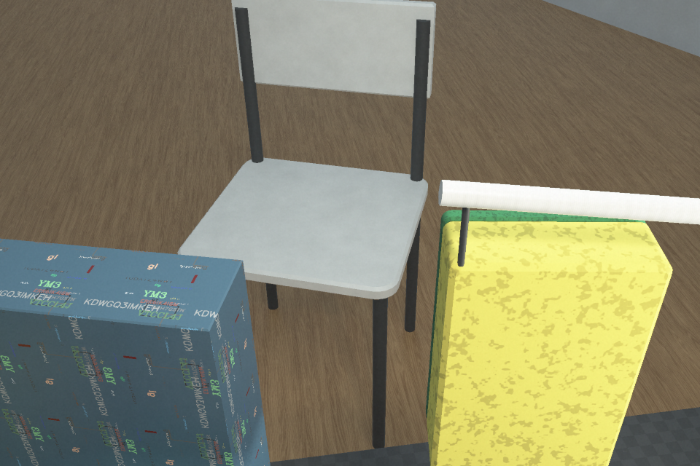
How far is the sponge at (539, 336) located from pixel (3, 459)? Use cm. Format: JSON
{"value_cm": 31.9}
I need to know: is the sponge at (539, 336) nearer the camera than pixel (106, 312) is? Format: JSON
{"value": true}
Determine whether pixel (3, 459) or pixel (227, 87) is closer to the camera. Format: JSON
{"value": "pixel (3, 459)"}
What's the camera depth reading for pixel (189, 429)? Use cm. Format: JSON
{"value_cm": 34.9}
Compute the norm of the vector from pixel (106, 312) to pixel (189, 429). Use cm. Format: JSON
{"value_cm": 7.7}
